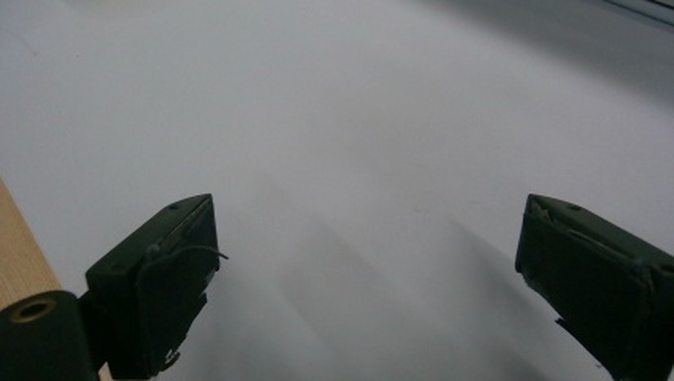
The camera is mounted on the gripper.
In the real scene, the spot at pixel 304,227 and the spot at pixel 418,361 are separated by 5.8 cm, point to point.
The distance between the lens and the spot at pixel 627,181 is 12.0 cm.
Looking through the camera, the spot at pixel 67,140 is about 16.3 cm away.
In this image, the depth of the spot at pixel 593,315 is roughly 6.9 cm.
